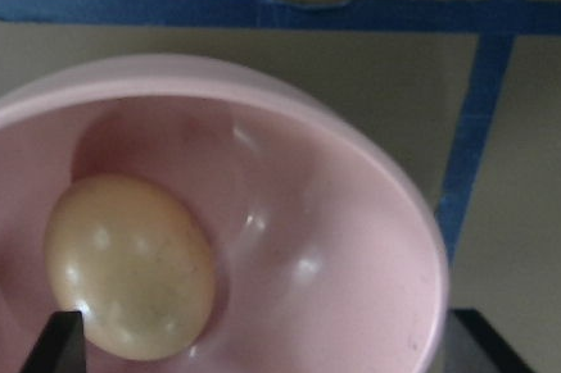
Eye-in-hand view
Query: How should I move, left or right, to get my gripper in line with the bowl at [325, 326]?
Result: From what I can see, right.
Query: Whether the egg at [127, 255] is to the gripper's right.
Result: nope
